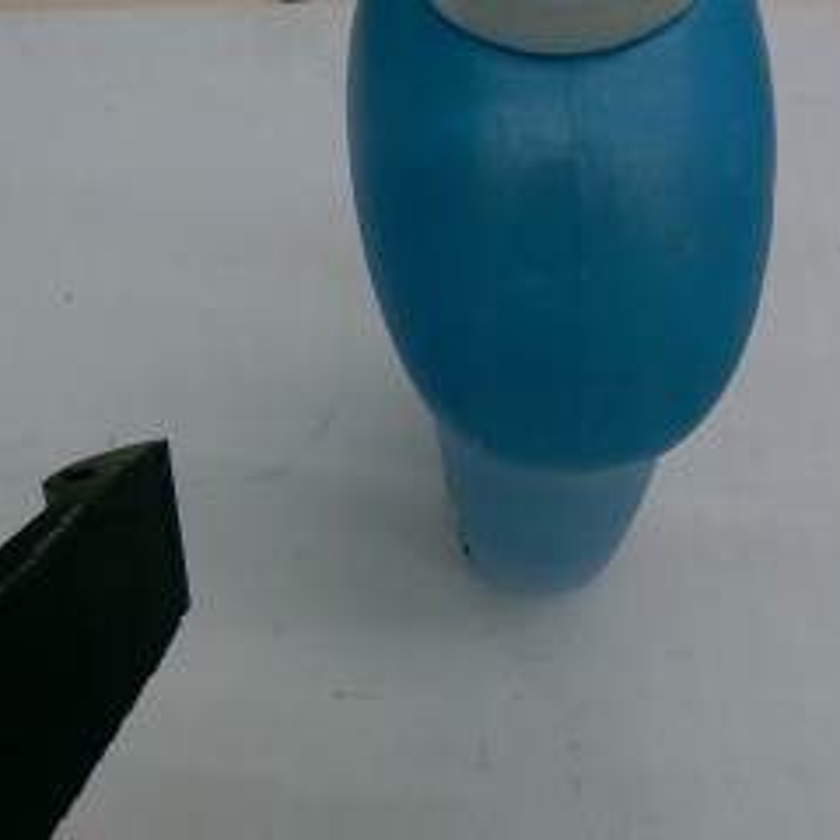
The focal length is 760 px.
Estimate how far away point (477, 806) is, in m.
0.208
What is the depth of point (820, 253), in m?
0.263
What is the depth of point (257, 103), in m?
0.297
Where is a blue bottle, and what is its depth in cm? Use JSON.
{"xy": [561, 264], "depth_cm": 8.1}
